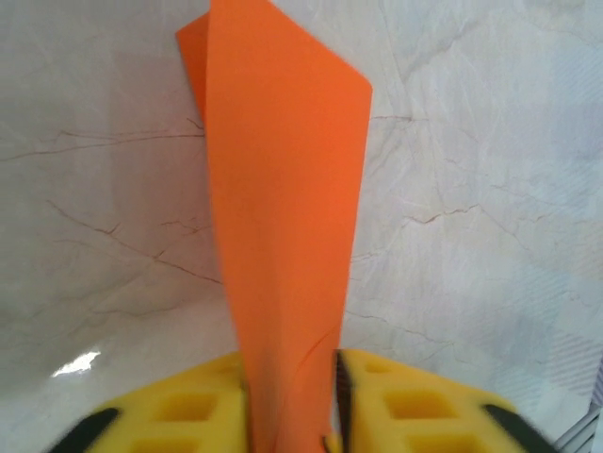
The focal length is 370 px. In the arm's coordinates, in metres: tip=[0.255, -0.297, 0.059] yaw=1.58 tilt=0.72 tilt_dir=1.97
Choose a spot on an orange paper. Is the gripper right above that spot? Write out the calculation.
Orange paper: pixel (283, 208)
Spot straight below the gripper: (220, 314)
Error right in the image ≈ 0.019 m
Error up in the image ≈ 0.035 m
Image right, in the arm's axes = (cos(yaw), sin(yaw)) = (cos(1.58), sin(1.58)) = (-0.009, 1.000)
Image up, in the arm's axes = (-sin(yaw), cos(yaw)) = (-1.000, -0.009)
Move = error right × image right + error up × image up = 0.019 × (-0.009, 1.000) + 0.035 × (-1.000, -0.009) = (-0.035, 0.019) m
New position = tip + move = (0.255, -0.297) + (-0.035, 0.019) = (0.220, -0.278) m
Length of the move = √((-0.035)² + 0.019²) = 0.040 m
Lined up (within 0.02 m)? 0.040 ≥ 0.02, so no
